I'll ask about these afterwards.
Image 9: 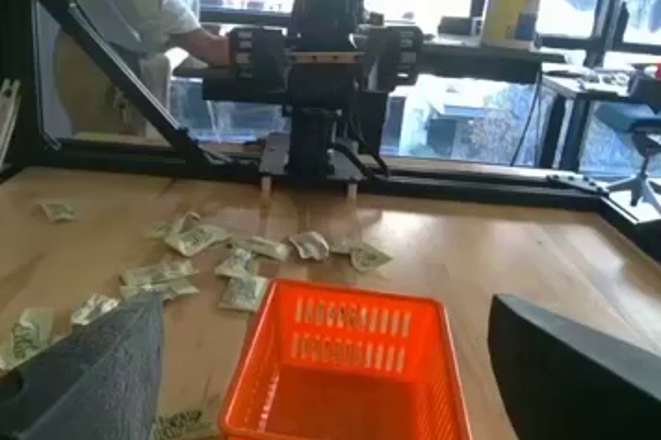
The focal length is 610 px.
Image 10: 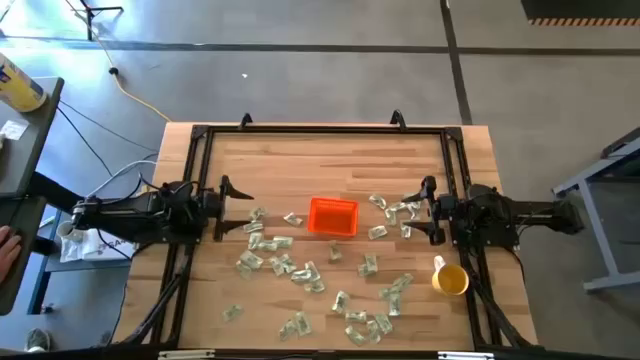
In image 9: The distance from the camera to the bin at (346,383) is 397 millimeters.
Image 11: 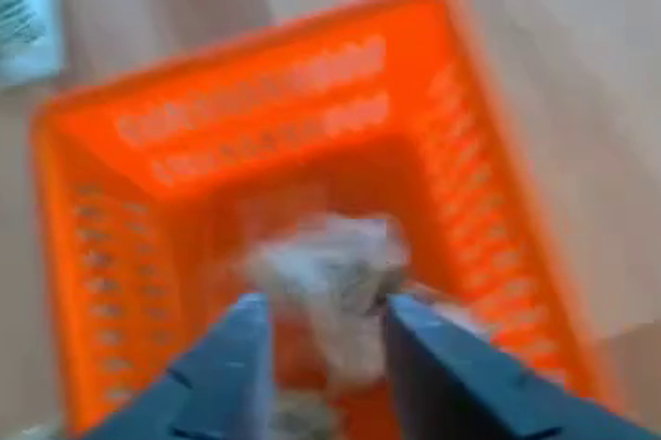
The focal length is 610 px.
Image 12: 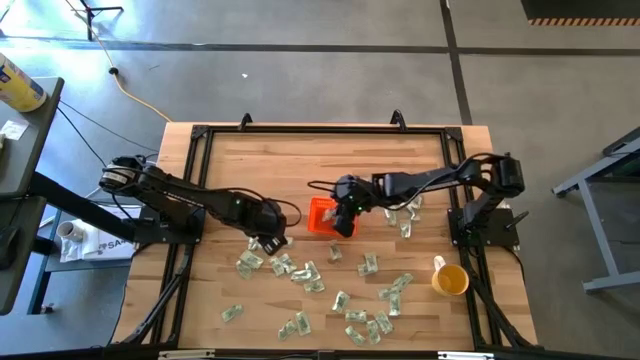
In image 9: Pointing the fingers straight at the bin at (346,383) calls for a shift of 34 millimeters right and 187 millimeters down.
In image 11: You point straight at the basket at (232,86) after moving 23 millimeters left and 31 millimeters up.
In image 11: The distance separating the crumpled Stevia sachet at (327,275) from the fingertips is 59 millimeters.
